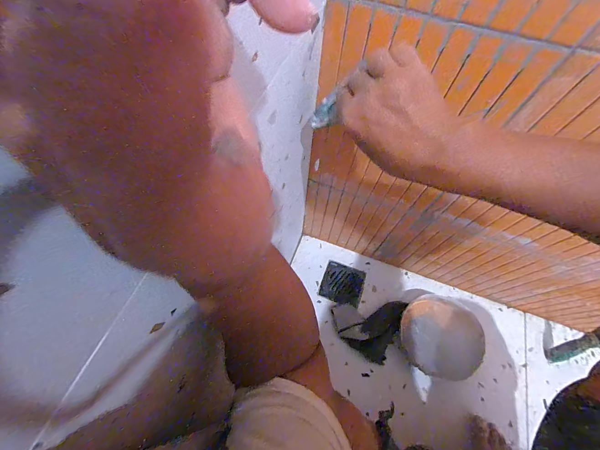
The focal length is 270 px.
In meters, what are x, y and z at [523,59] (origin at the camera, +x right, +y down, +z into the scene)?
(0.214, -0.159, 0.257)

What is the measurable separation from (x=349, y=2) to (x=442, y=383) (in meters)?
0.782

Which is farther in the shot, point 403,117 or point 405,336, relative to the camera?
point 405,336

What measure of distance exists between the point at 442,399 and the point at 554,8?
745 mm

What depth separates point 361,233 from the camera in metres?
0.693

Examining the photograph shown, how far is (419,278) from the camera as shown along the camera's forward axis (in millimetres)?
789

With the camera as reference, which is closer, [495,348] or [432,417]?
[432,417]

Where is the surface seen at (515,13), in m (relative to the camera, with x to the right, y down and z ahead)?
(0.188, -0.185, 0.233)

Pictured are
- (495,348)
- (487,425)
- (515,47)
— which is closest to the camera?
(515,47)

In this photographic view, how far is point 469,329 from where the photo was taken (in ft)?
2.236

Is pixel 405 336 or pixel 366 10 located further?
pixel 405 336

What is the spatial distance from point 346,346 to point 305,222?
13.23 inches

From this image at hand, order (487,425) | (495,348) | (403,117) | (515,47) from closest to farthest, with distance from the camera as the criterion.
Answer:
1. (403,117)
2. (515,47)
3. (487,425)
4. (495,348)

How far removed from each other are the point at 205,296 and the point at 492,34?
34.5 cm

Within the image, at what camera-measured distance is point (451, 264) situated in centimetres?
66.6

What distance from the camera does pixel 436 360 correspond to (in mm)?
675

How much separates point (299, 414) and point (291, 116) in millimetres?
280

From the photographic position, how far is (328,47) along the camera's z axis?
1.038 feet

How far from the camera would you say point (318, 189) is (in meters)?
0.573

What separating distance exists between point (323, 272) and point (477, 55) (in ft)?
1.972

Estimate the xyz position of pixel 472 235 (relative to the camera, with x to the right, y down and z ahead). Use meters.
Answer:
(0.339, 0.021, 0.528)

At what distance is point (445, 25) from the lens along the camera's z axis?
256 millimetres

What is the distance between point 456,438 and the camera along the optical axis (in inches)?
23.90
